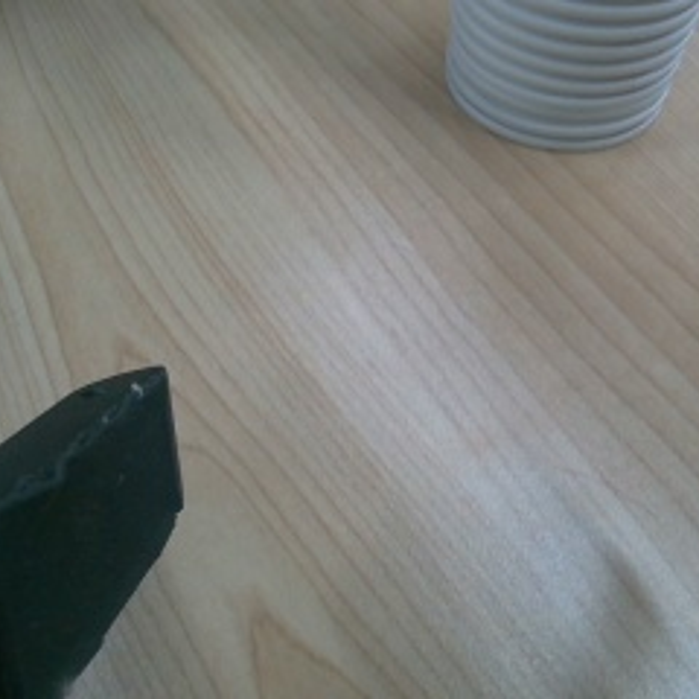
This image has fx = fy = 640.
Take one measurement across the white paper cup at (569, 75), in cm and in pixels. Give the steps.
Real span ≈ 6.5 cm
Edge pixels: (449, 75), (671, 75)
Span in the image = 671 - 449 = 222 px
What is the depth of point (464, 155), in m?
0.191
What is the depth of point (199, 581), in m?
0.125
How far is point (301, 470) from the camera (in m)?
0.137
